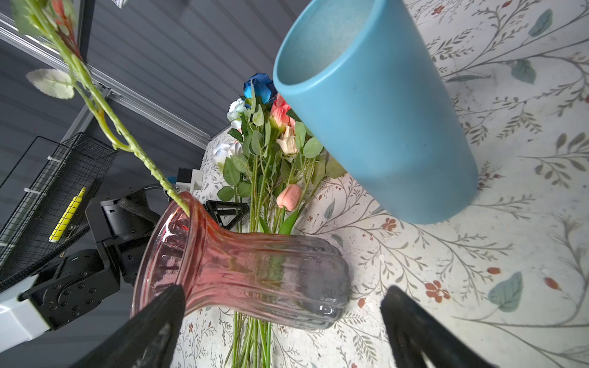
Question: Would a student be correct in claiming the camera is closer to the pink flower near (287, 200) than to the blue cylinder vase?
Answer: no

Question: Swiping the dark blue rose near (264, 88) toward the gripper: left or right, from the camera's view?
Answer: right

Question: Of the blue cylinder vase or the dark blue rose near (264, 88), which would a left-moving sweep hit last?
Answer: the dark blue rose

Question: A scan reads the image's pixels row by row starting from the bottom. Which does it reach first, the pink flower near (287, 200) or the blue cylinder vase?
Answer: the pink flower

Question: If the camera may only move in a straight line, which of the dark blue rose near (264, 88) or the blue cylinder vase is the longer trip to bump?
Answer: the dark blue rose

Question: Does a band rising from the image's bottom edge touch the dark blue rose near (264, 88) before it touches the pink flower near (287, 200)?
Answer: no

